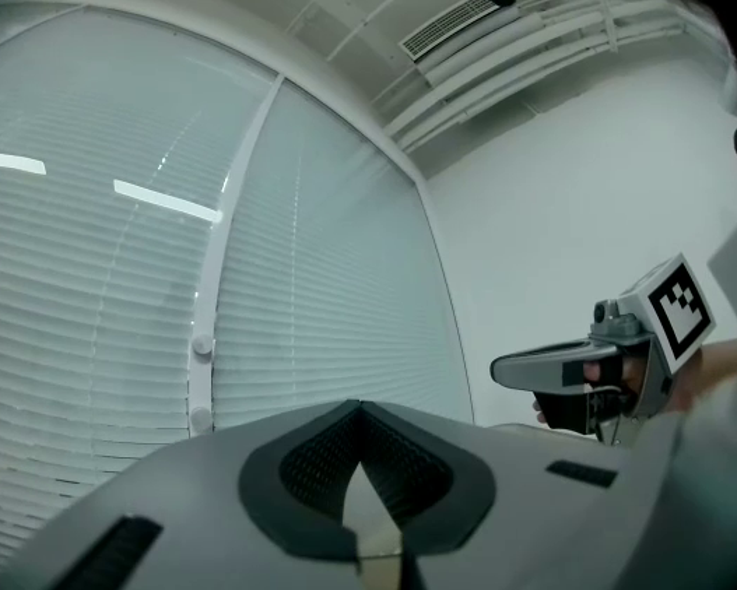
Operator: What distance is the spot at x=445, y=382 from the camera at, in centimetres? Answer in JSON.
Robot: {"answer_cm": 76.4}
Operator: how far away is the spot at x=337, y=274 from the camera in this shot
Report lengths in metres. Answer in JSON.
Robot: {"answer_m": 0.541}
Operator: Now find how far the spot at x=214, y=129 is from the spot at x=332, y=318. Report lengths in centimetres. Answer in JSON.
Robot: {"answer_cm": 57.0}
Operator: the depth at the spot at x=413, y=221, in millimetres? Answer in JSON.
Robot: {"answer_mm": 1069}
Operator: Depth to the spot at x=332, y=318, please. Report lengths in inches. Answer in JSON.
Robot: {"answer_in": 18.9}
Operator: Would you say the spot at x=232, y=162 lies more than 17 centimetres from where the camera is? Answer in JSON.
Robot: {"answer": true}
